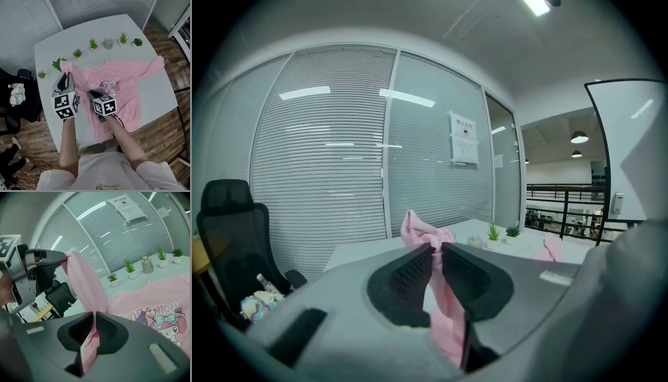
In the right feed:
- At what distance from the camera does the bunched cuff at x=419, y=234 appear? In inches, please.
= 4.8
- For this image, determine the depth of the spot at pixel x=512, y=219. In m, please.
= 1.621
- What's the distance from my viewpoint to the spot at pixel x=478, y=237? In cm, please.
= 44.2
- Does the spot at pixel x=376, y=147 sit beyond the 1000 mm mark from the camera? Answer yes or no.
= no
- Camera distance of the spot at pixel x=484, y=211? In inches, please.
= 44.7
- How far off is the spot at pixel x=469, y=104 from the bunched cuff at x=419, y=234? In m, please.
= 1.379
